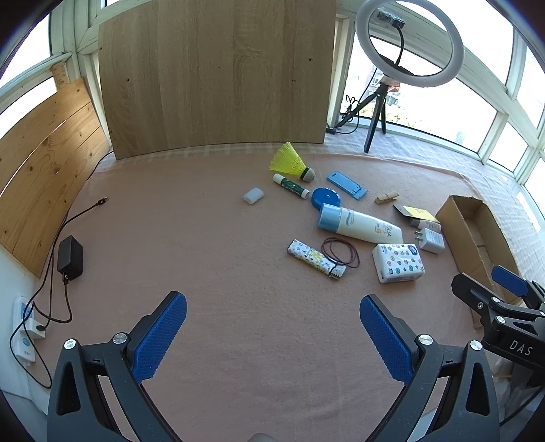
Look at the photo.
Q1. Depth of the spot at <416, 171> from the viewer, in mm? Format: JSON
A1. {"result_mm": 440}

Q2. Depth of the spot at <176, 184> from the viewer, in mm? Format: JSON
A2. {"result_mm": 365}

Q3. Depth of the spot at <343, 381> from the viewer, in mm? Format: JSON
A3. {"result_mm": 186}

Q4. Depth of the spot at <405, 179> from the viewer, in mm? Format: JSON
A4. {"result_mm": 412}

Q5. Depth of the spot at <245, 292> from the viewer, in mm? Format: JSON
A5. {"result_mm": 252}

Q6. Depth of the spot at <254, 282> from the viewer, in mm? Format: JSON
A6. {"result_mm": 260}

